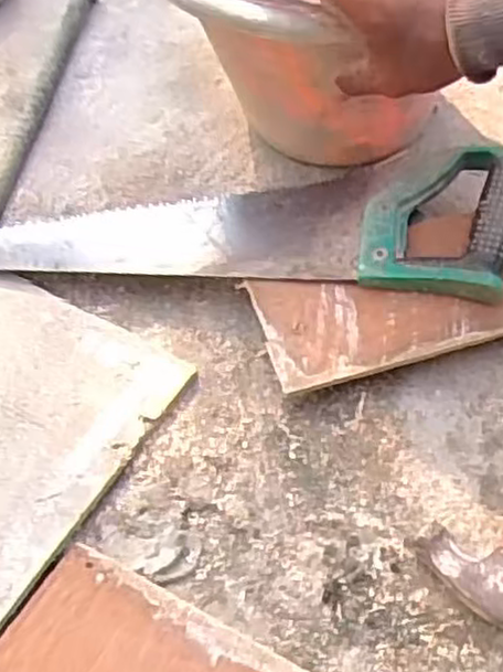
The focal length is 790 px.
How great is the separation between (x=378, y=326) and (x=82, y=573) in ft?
0.767

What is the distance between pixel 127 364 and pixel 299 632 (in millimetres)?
208

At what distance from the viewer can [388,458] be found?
489 millimetres

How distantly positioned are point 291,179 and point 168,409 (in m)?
0.208

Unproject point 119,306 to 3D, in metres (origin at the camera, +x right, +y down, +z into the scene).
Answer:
(-0.086, -0.018, 0.571)

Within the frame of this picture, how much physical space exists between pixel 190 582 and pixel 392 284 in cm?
22.7

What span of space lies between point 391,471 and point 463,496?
48 millimetres

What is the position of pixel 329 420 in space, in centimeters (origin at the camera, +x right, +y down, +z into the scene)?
(5.2, 5.7, 50.7)

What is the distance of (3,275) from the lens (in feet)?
1.907

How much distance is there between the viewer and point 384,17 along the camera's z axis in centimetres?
41.5

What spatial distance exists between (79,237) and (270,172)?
0.493 feet

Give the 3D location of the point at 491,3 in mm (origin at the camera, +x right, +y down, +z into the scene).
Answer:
(117, -159, 379)

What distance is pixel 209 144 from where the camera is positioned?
2.134 feet

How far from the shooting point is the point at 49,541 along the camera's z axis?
0.477m

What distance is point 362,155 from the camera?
1.979 feet

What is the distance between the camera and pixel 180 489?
494 mm

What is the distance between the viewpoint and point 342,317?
0.518 metres

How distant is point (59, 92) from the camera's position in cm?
70.0
